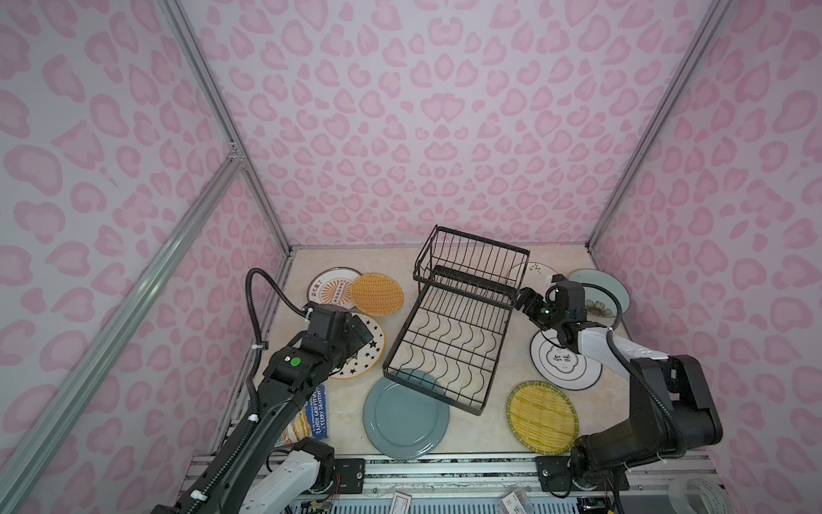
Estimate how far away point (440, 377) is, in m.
0.880
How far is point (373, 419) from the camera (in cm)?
82.2
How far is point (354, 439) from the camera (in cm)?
80.5
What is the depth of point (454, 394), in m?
0.853
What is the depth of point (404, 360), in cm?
94.6
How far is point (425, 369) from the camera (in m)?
0.905
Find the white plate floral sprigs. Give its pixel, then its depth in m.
(536, 276), 0.889 m
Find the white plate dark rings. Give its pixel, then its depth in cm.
(565, 368), 91.4 cm
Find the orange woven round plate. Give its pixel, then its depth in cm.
(375, 294), 106.5 cm
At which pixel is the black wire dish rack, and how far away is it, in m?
(449, 349), 0.933 m
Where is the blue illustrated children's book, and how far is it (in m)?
(309, 420), 0.807 m
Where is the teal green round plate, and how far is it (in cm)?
(414, 426), 81.4 cm
